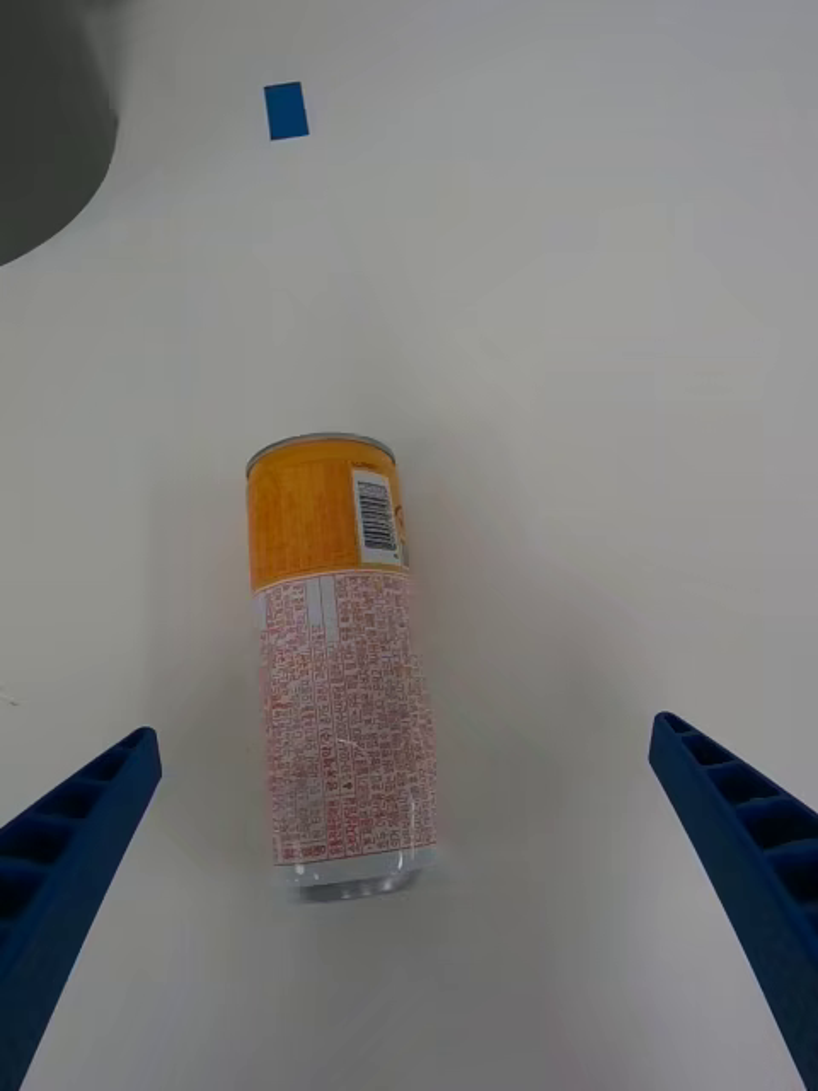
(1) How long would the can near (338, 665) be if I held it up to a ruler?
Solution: about 5.2 in
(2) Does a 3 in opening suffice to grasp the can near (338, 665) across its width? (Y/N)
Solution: Y
